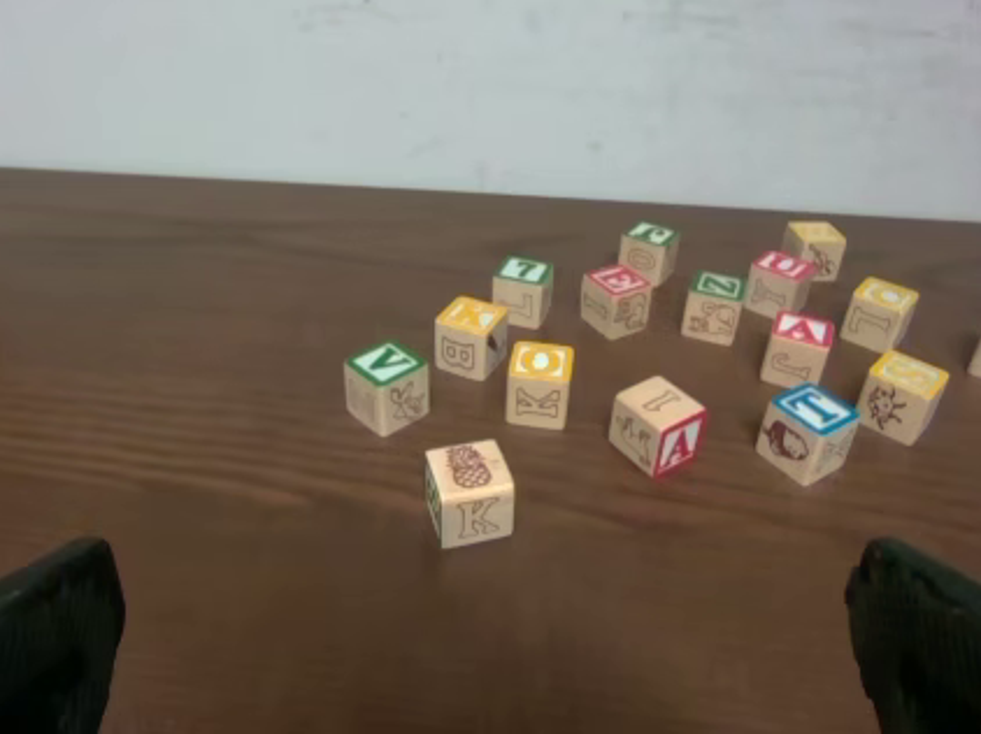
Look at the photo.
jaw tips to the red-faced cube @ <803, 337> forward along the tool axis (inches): 11
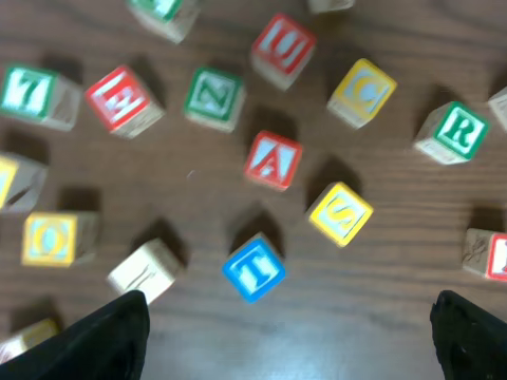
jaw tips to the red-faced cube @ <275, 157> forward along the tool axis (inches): 5
